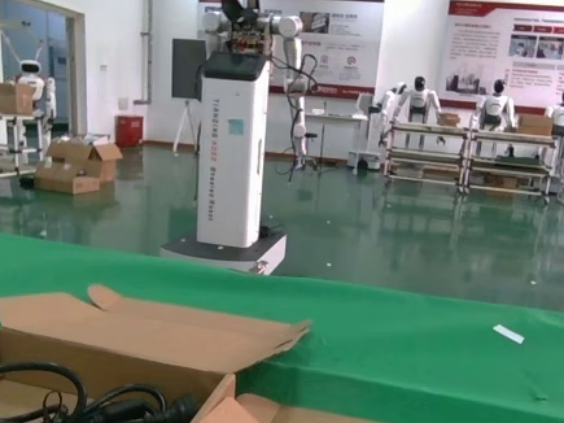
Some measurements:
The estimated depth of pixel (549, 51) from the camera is 5911 millimetres.
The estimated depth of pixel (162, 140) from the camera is 7202 millimetres.
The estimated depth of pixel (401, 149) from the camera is 6080 millimetres.
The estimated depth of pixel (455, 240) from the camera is 3981 millimetres.
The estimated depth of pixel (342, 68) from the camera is 6474 millimetres.
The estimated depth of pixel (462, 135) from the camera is 5804 millimetres.
